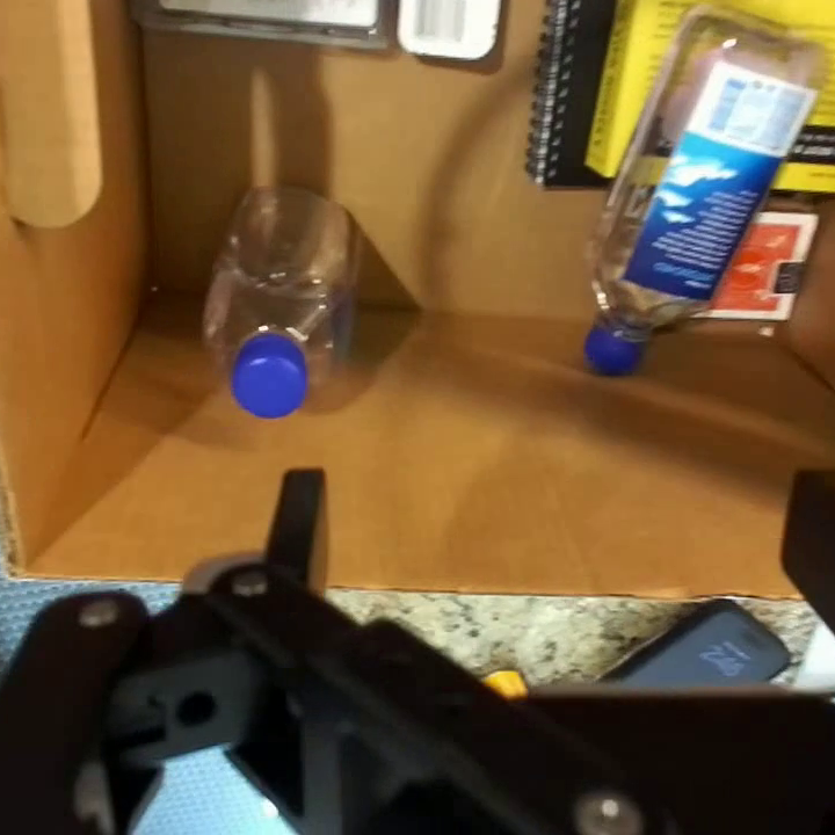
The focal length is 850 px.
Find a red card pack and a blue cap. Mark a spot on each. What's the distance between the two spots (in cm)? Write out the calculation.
Red card pack: at (763, 273), depth ~ 48.3 cm
Blue cap: at (270, 378), depth ~ 33.5 cm
Offset in the image plane ~ 26.6 cm
Depth offset = 48.3 - 33.5 = 14.8 cm
Straight-line distance = sqrt(offset in the image plane**2 + depth offset**2) = sqrt(26.6**2 + 14.8**2) = 30.4 cm
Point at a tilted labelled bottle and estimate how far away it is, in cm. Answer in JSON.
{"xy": [698, 222], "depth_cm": 39.3}
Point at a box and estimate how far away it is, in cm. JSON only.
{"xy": [444, 509], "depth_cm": 32.8}
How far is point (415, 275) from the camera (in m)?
0.507
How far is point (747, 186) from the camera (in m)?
0.385
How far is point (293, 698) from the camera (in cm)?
9.7
